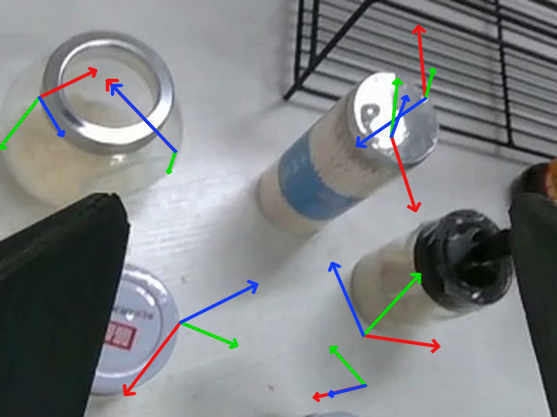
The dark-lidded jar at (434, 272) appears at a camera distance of 415 mm.
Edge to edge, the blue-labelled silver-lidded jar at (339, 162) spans 53 mm.
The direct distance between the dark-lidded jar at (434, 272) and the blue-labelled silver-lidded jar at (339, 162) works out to 91 mm.
